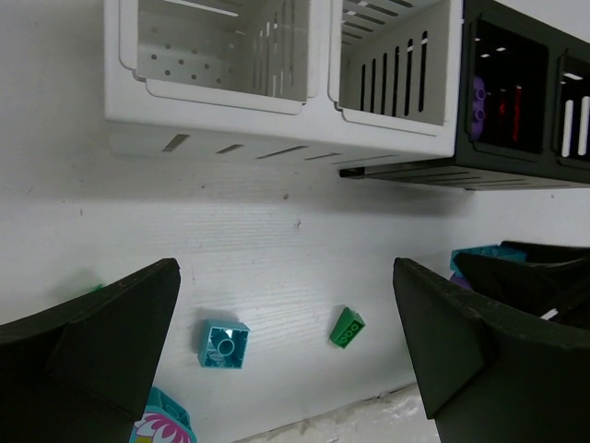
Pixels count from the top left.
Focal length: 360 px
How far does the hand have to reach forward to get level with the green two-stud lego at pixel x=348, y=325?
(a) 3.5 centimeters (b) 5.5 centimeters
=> b
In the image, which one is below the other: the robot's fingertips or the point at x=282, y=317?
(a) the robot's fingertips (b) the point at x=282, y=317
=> b
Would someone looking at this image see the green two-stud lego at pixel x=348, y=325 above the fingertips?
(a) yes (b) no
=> b
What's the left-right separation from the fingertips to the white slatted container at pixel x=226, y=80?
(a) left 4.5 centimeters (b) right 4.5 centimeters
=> a
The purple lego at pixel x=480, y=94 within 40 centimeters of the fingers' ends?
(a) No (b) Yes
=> b
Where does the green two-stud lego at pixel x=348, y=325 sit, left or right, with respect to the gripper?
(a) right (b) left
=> a
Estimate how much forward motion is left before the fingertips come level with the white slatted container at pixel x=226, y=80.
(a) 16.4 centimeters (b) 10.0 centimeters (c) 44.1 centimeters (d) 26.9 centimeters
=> a
